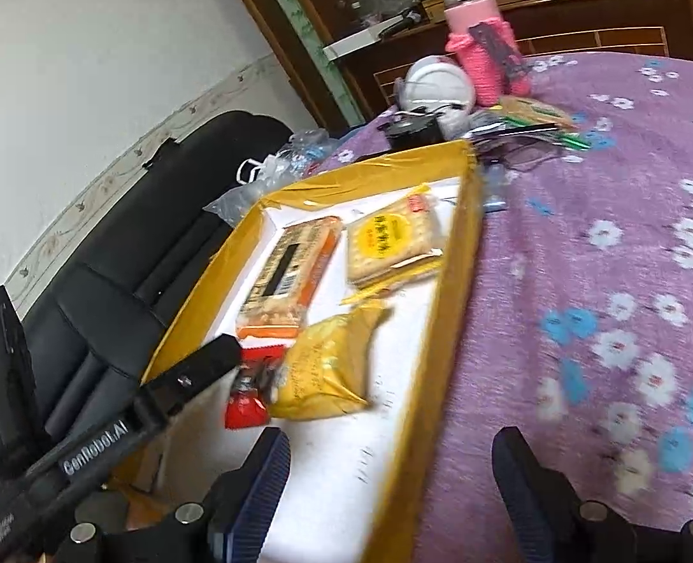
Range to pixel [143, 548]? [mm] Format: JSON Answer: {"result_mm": 60}
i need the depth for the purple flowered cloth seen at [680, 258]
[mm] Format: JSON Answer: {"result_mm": 169}
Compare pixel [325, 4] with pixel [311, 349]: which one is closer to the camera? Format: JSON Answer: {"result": "pixel [311, 349]"}
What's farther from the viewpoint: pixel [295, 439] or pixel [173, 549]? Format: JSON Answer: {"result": "pixel [295, 439]"}
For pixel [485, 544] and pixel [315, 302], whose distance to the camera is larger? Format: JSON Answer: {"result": "pixel [315, 302]"}
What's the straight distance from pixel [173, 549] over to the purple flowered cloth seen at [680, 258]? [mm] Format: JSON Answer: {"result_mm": 266}
